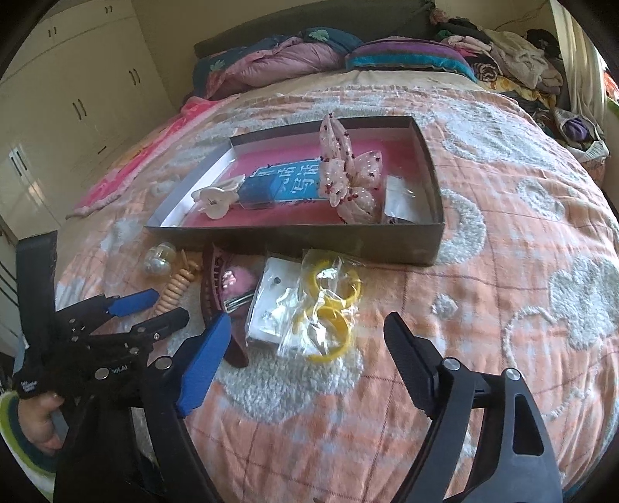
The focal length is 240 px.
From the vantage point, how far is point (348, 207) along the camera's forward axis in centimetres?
17.7

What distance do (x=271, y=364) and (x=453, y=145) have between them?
341mm

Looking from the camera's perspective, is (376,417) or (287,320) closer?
(376,417)

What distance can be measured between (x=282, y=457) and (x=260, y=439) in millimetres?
19

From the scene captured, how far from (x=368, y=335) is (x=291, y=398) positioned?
65 millimetres

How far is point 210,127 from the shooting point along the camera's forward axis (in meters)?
0.604

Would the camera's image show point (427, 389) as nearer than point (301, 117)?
Yes

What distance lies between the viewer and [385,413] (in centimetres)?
11.0

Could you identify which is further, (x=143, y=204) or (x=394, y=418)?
(x=143, y=204)

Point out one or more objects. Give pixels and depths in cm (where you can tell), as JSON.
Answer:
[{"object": "white card", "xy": [271, 305], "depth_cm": 15.7}, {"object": "pink spotted fabric bow", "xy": [347, 181]}]

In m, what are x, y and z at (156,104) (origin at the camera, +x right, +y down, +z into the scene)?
(-1.743, -1.714, 1.911)

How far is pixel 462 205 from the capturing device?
0.187 metres

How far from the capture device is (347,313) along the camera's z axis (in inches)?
5.69

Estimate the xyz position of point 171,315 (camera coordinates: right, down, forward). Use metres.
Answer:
(-0.109, 0.049, 0.163)

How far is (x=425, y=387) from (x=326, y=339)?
0.078 m

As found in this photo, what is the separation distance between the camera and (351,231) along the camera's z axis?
0.502 feet

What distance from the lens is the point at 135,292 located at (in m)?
0.221

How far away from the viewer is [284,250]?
188 millimetres
